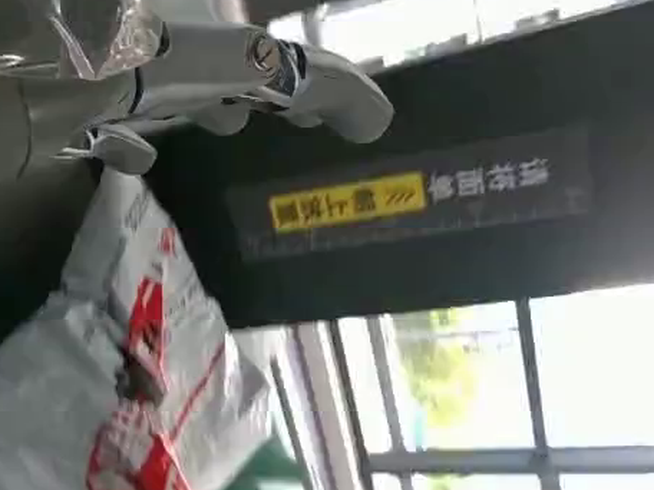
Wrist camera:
Camera-to-pixel <237, 185> range? Use centimetres. Answer: approximately 39.7 centimeters
How far from the camera would you say pixel <481, 473> is? Use centimetres. Answer: approximately 242.5 centimeters
Looking at this photo, is pixel <620, 453> or pixel <515, 179> farther from where the picture was taken? Answer: pixel <620, 453>
From the camera, how far is pixel <306, 274>? Use centimetres. Answer: approximately 41.2 centimeters
Depth to pixel <299, 232>, please. Use centimetres. Answer: approximately 40.2 centimeters
